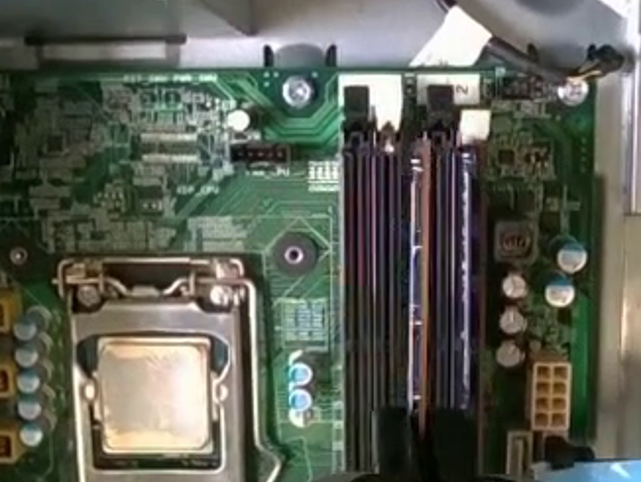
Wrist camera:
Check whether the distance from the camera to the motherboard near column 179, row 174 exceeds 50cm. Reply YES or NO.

NO

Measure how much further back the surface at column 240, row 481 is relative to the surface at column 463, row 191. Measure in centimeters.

3.4cm

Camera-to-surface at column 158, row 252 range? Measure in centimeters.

21.2cm

